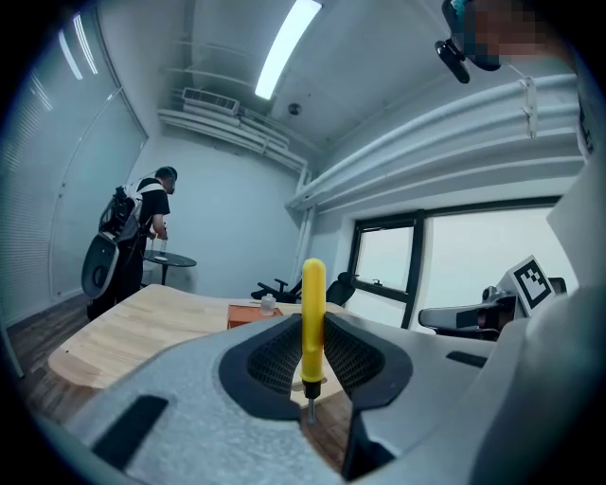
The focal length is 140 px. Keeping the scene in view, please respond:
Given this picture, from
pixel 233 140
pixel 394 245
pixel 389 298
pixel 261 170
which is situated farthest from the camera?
pixel 261 170

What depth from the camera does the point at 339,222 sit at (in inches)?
77.50

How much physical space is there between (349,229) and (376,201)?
56.5 centimetres

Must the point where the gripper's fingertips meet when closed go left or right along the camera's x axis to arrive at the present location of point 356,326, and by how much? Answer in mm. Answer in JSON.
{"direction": "right", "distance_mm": 23}

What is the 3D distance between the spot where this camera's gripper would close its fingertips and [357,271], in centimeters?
191.2

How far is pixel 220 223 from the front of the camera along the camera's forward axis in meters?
2.068

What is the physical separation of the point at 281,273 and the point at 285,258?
0.288m

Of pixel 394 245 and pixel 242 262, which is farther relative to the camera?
pixel 242 262

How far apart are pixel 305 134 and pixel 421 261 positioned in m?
2.733

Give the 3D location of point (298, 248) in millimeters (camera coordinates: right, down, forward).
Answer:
(-145, 100, 2346)

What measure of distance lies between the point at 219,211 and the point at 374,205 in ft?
7.354

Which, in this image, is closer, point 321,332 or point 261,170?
point 321,332

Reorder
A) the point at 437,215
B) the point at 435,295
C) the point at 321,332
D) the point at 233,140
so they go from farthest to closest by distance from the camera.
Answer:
1. the point at 233,140
2. the point at 437,215
3. the point at 435,295
4. the point at 321,332

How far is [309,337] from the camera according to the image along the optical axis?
0.321 ft

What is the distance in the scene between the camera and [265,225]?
244.0cm

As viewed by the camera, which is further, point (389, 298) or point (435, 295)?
point (389, 298)

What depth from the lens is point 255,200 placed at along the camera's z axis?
2349 millimetres

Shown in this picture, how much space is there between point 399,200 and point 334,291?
3.896 feet

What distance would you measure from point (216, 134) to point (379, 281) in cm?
314.1

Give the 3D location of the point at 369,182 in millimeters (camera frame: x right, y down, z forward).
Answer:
(693, -673, 1457)

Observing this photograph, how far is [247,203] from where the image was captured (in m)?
2.285

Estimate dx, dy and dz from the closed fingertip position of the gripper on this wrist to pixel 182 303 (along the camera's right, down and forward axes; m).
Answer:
(-0.632, 0.251, 0.438)

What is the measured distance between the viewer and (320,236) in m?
2.291

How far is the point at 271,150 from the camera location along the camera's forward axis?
2.143 m

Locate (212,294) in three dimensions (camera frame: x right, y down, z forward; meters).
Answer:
(-1.537, 0.836, 2.001)

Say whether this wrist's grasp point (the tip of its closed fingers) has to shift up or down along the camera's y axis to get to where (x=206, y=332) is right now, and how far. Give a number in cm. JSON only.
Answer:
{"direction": "down", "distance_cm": 28.4}

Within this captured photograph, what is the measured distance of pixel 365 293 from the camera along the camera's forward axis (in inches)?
64.54
